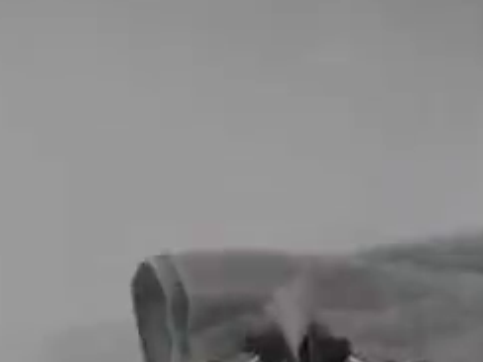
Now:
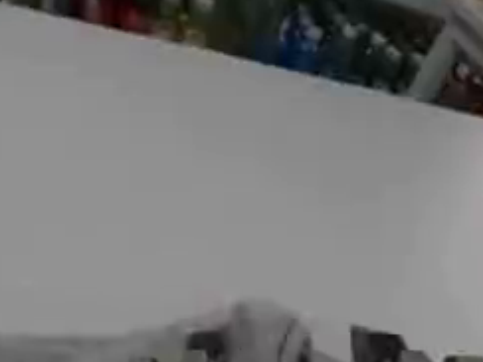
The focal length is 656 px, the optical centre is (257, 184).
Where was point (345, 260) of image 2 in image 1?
out of view
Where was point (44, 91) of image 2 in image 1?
[276, 9]
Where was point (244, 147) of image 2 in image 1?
[442, 32]
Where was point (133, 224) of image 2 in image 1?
[390, 96]
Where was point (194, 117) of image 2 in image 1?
[394, 14]
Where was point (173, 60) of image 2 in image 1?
out of view
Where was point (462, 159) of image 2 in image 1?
out of view
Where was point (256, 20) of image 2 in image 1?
out of view
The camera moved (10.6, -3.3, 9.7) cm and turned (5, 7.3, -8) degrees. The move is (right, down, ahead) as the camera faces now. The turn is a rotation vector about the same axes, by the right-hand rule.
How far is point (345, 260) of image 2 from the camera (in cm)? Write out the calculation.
Same point in image 1: out of view, so can't triangulate
Depth by eye ~ 40.6 cm
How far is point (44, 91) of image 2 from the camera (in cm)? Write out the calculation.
Same point in image 1: (276, 9)
Lens distortion: small
Without the rotation = (276, 9) rotated by (-5, -7.3, 8) degrees = (213, 67)
Disparity in x = 213 - 44 = 169 px
Pixels from centre = 213 - 257 = -44 px
Depth = (focal length * move right - pixels from centre * move ahead) / disparity = (656 * 10.6 - (-44) * 9.7) / 169 = (6953.6 - (-426.8)) / 169 = 7380.4 / 169 = 43.7 cm
